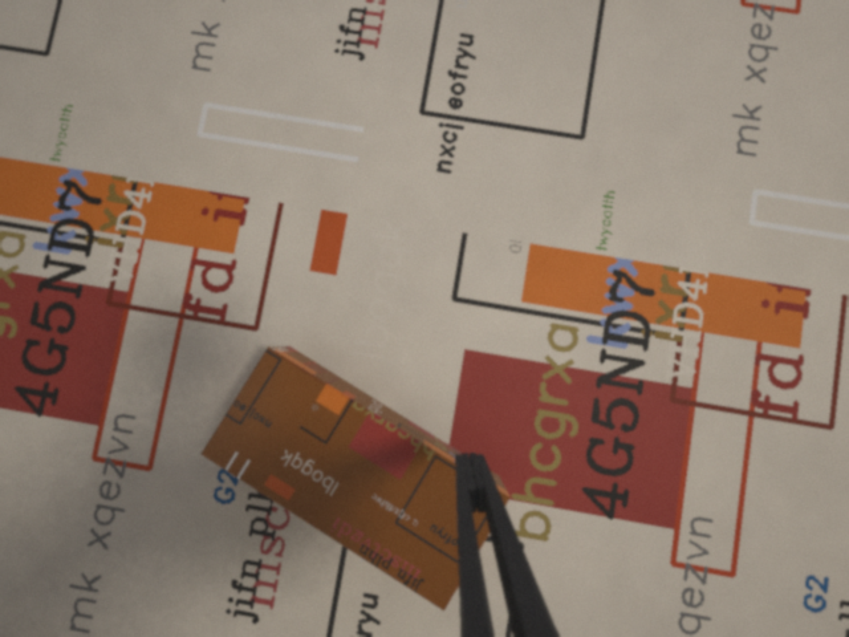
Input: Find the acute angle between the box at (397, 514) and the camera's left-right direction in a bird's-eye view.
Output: roughly 31°
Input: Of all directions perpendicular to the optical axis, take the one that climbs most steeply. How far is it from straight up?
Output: roughly 86°
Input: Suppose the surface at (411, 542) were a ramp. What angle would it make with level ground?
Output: roughly 0°
